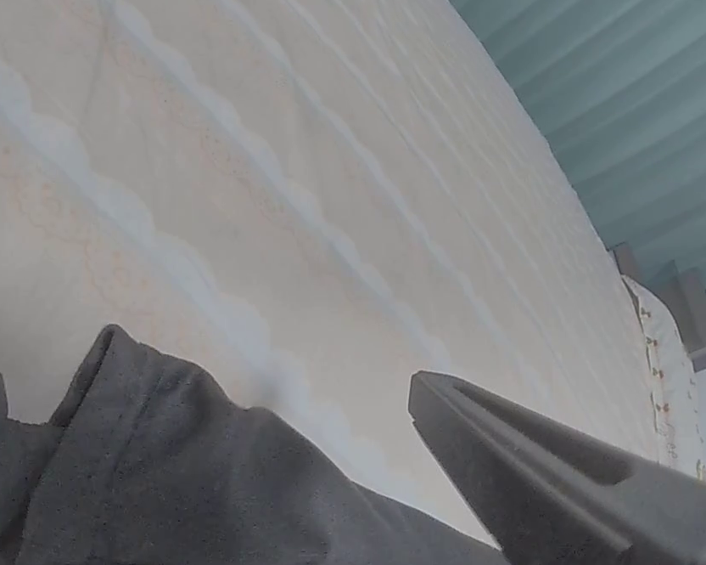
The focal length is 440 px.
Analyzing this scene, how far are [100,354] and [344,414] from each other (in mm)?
102

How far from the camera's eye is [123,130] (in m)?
0.132

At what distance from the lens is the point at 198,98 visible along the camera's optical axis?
0.547ft

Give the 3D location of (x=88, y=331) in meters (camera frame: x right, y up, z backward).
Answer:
(-0.069, -0.016, -0.106)

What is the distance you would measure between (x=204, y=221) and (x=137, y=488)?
9.0cm

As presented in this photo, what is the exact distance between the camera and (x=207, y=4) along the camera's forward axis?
193 mm

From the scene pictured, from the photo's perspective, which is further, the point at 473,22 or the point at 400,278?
the point at 473,22

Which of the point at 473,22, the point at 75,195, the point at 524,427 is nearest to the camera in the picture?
the point at 524,427

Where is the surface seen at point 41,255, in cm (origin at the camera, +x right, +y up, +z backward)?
(-8.2, 0.4, -9.9)

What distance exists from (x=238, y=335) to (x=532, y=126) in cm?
103.7

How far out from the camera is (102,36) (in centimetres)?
13.3

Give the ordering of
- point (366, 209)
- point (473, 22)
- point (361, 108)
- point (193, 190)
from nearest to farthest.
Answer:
1. point (193, 190)
2. point (366, 209)
3. point (361, 108)
4. point (473, 22)

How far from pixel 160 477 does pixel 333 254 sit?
12.3 centimetres

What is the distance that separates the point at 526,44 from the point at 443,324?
4.150ft

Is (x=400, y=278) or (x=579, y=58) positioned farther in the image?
(x=579, y=58)

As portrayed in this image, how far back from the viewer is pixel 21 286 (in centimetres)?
9.2

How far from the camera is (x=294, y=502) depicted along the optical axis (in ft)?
0.455

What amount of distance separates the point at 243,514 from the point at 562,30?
1.451 meters

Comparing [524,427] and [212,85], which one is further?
[212,85]

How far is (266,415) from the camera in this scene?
14.0 centimetres

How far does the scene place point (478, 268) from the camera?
346 mm

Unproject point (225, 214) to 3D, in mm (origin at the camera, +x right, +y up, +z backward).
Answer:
(-47, 25, -160)

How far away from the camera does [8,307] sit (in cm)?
8.9
